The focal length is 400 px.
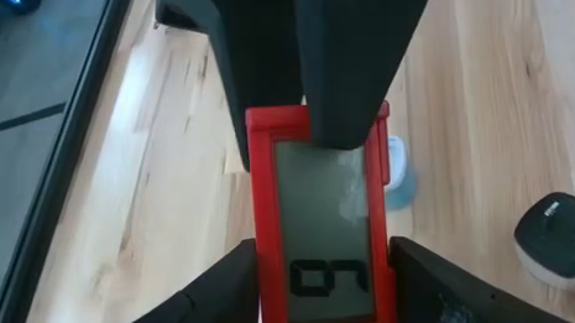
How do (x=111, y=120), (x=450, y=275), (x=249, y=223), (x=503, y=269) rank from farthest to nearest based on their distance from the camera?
(x=111, y=120), (x=249, y=223), (x=503, y=269), (x=450, y=275)

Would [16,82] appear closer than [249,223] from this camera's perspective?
No

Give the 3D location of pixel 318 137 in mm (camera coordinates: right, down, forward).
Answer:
(7, -5, 88)

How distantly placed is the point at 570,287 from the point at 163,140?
11.99 inches

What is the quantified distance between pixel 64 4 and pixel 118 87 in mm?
3029

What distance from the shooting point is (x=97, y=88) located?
0.44 metres

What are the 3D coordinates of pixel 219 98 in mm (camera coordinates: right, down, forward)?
(-57, -53, 341)

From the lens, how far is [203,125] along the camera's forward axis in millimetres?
336

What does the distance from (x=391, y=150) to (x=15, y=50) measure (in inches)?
139.64

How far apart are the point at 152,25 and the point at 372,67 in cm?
42.0

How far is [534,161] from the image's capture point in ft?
0.66

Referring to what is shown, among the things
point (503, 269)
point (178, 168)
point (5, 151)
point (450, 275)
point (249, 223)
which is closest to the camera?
point (450, 275)

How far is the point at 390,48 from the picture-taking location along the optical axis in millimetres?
87

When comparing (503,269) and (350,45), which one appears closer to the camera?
(350,45)

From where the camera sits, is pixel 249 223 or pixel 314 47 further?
pixel 249 223

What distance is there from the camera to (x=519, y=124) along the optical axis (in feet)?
0.70

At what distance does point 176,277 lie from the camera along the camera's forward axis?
0.913 ft

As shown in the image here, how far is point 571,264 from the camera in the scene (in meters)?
0.14

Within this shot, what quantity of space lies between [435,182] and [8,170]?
8.587 ft

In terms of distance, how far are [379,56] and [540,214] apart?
116 mm

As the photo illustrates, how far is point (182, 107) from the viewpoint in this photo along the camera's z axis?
1.183 feet

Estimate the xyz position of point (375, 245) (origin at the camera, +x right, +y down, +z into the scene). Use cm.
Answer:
(2.1, 2.1, 9.7)

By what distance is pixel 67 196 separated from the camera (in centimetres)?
38.7
